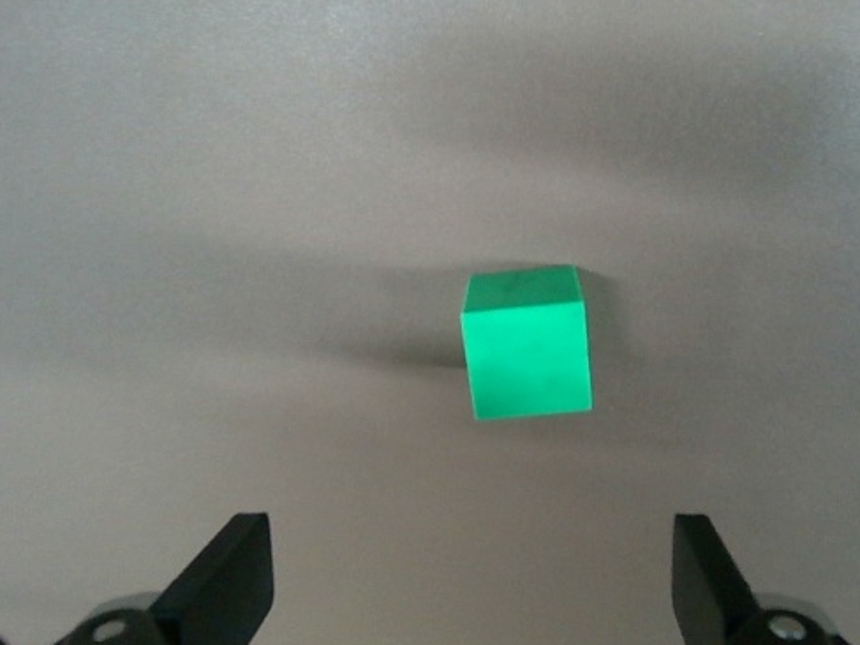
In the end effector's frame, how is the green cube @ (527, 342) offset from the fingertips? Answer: Right by 1.3 centimeters, up by 4.8 centimeters and forward by 3.0 centimeters.
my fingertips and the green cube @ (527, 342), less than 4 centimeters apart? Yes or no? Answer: No.
